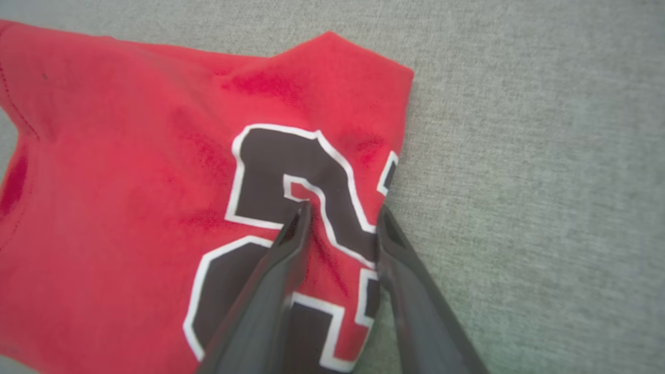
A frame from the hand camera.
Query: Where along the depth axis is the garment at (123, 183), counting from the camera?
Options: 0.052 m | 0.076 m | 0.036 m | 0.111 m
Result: 0.111 m
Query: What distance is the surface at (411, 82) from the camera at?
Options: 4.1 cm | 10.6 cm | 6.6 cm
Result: 10.6 cm
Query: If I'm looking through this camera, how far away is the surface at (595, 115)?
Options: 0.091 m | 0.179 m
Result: 0.091 m
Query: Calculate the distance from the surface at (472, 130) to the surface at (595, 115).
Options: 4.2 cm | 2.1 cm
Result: 4.2 cm
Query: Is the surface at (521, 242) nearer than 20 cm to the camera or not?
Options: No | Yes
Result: Yes
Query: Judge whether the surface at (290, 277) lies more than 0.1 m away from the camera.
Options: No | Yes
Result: No
